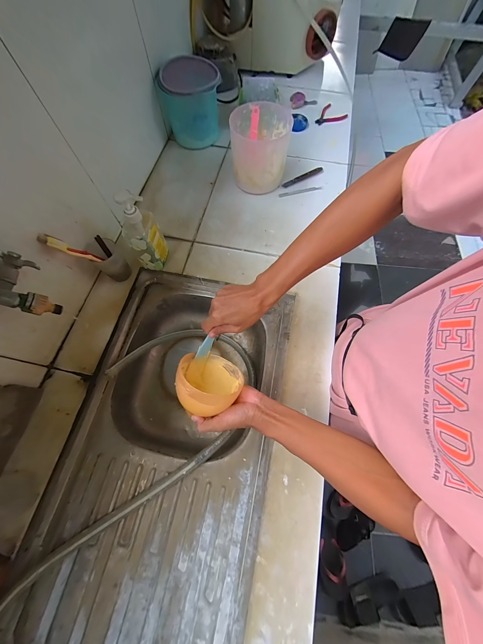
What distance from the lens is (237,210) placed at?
26.45 inches

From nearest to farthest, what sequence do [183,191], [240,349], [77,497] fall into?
[77,497]
[240,349]
[183,191]

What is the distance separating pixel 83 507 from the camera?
0.424m

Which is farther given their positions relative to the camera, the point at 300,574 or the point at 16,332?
the point at 16,332

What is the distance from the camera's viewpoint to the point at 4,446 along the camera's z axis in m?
0.428

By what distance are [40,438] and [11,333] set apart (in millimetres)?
215

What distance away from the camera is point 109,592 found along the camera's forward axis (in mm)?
379

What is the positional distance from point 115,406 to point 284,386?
0.400m

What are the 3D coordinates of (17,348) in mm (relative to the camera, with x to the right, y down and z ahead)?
(-420, 50, 432)

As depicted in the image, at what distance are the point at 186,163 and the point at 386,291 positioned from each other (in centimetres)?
145.1

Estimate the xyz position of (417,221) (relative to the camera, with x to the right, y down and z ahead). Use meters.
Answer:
(0.205, -0.117, 0.268)

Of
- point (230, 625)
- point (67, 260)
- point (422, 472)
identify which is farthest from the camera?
point (67, 260)

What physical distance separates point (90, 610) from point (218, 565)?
21.6cm

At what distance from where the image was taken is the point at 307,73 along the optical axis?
2.920 feet

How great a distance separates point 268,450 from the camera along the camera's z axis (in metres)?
0.452

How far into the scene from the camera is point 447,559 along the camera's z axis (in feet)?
0.694

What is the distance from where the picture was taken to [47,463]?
0.443 meters

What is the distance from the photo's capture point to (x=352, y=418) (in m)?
0.409

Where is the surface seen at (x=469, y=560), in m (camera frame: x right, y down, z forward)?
(0.197, 0.206, 0.199)

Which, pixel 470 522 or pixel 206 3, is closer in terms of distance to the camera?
pixel 470 522

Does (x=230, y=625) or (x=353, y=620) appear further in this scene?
(x=353, y=620)

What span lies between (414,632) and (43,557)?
4.747ft

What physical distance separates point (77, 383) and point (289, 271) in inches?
19.60
